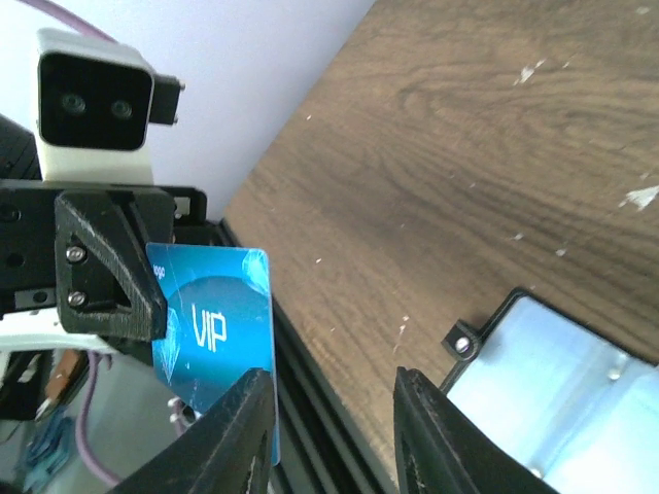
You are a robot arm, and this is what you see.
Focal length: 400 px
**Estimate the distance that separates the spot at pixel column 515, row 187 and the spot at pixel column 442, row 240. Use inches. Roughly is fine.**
3 in

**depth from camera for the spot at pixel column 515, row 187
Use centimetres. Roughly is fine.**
32 cm

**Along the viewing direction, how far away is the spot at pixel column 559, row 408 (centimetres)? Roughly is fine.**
23 cm

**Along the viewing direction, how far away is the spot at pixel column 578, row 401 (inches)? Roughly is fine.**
9 in

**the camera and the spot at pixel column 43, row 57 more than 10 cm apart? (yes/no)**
yes

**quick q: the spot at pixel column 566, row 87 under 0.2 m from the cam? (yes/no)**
no

